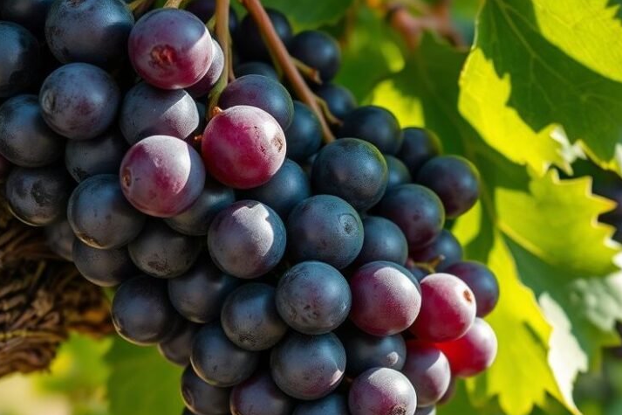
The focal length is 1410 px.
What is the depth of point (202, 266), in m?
0.300
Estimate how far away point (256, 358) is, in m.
0.299
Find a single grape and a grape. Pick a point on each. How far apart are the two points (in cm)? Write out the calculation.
Single grape: at (89, 27), depth ~ 29.1 cm
Grape: at (161, 176), depth ~ 28.2 cm
Gap in the image plane ~ 3.6 cm
Depth gap = 29.1 - 28.2 = 0.9 cm
Total distance = sqrt(gap in the image plane**2 + depth gap**2) = sqrt(3.6**2 + 0.9**2) = 3.7 cm
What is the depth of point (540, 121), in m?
0.351
